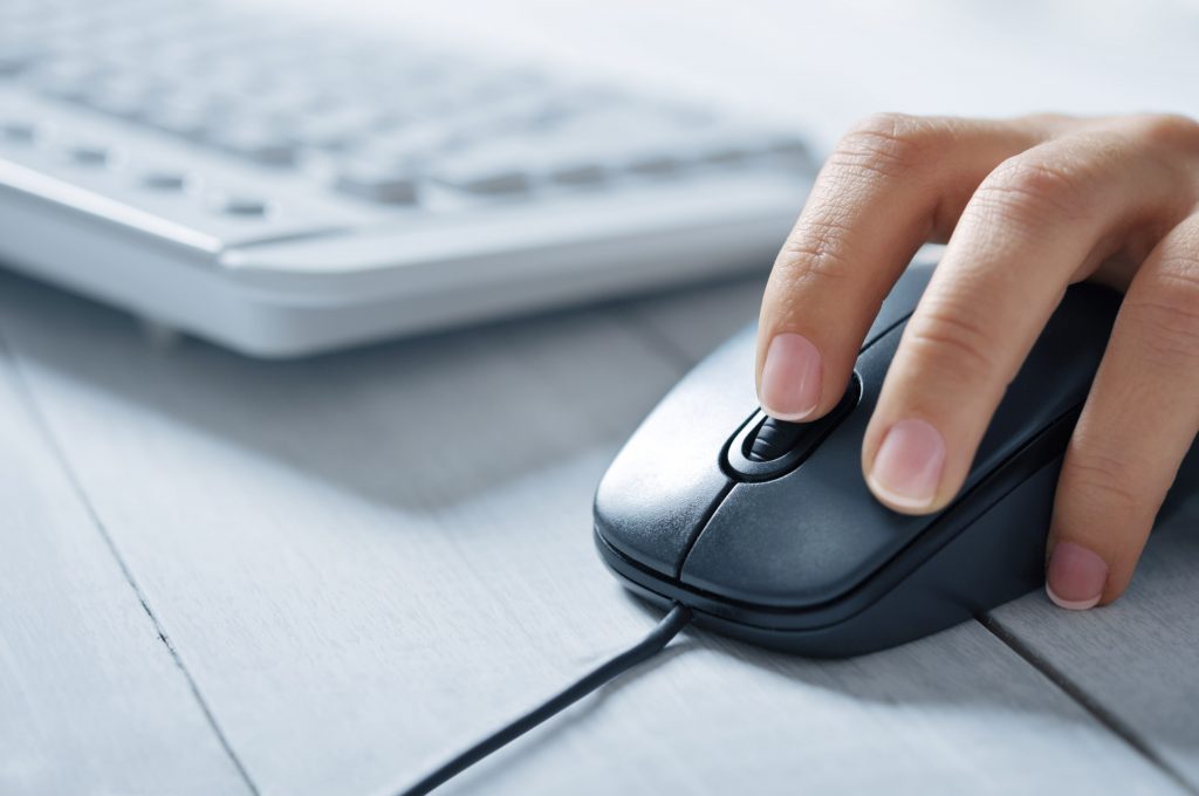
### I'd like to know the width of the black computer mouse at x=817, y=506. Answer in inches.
2.0 inches

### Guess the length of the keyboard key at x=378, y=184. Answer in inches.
0.6 inches

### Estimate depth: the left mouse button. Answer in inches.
12.2 inches

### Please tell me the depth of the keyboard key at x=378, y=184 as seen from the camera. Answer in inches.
15.1 inches

